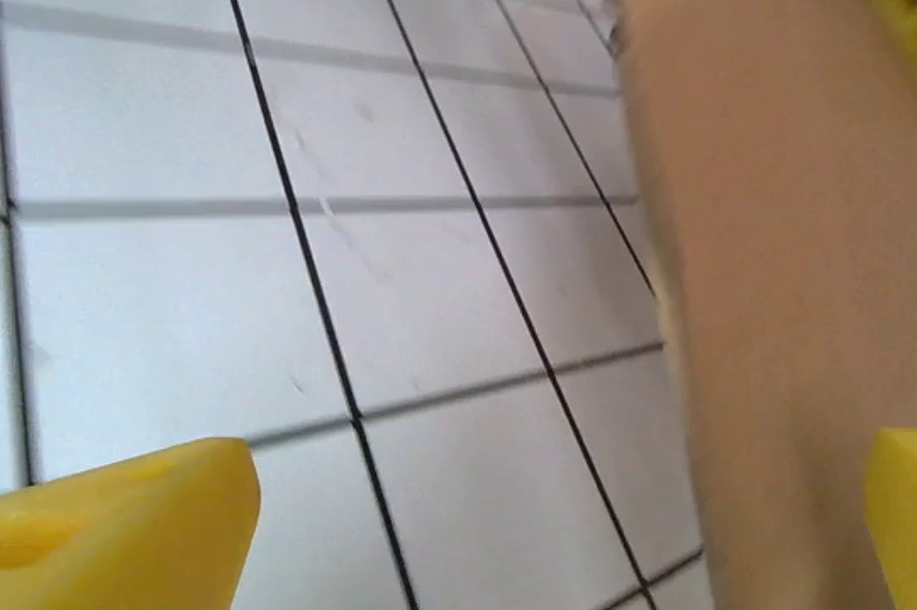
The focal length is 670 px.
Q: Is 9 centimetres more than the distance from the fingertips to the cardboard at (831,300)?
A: Yes.
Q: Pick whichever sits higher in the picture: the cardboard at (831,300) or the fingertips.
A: The cardboard at (831,300).
